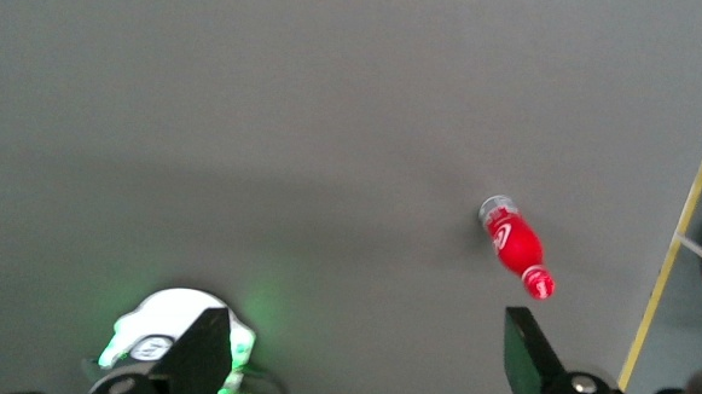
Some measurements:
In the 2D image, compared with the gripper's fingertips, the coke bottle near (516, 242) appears higher.
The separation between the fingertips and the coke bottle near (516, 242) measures 384mm.
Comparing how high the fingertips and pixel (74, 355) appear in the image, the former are higher.
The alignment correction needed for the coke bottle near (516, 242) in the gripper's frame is 144mm right and 86mm down.
